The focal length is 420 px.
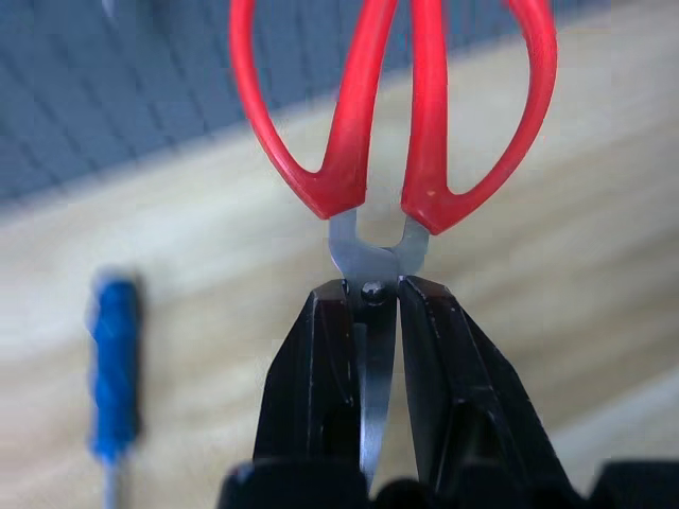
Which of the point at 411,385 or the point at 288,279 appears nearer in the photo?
the point at 411,385

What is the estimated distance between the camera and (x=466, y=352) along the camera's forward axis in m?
0.073

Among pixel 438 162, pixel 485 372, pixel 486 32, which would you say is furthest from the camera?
pixel 486 32

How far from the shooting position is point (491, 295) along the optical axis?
20.6 cm

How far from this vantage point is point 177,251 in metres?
0.241

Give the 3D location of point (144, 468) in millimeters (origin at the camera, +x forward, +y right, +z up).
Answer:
(184, -86, -94)

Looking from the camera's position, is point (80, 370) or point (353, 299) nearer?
point (353, 299)

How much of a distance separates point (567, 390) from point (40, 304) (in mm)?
275

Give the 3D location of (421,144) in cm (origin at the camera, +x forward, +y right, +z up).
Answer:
(9.6, 1.9, 2.6)

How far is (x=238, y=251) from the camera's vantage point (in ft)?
0.775

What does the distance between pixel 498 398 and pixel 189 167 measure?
0.255m

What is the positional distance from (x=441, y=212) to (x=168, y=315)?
0.565ft

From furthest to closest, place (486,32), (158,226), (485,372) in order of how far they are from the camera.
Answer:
(486,32) → (158,226) → (485,372)

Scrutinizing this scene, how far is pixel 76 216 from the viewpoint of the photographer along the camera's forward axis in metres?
0.263

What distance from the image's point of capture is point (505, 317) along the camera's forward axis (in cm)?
20.0

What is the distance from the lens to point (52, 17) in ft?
0.641

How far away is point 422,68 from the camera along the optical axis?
93mm

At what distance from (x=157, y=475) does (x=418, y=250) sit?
0.161m

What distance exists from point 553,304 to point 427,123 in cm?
14.5

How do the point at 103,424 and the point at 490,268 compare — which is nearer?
the point at 103,424

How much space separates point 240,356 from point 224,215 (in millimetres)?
89

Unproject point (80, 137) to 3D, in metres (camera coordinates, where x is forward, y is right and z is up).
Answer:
(0.248, -0.155, 0.072)

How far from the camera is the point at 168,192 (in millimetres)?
264
